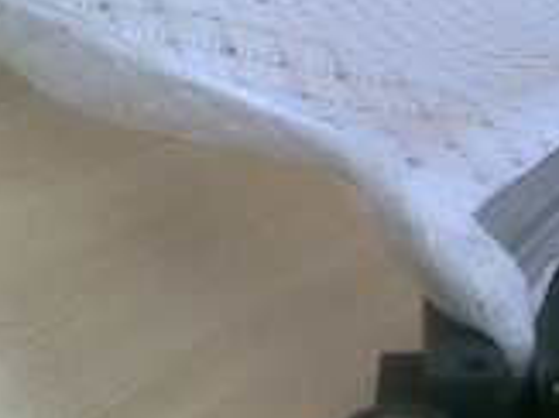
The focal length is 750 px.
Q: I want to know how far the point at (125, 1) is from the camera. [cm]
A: ~15.4 centimeters.
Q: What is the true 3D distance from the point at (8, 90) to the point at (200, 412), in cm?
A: ~7.4 centimeters.
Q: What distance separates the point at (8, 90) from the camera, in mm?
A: ~161 millimeters.
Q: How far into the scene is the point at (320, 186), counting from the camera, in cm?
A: ~18.2 centimeters.
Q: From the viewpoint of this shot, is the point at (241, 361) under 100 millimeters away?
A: No.
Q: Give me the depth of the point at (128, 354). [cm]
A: ~14.3 centimeters.
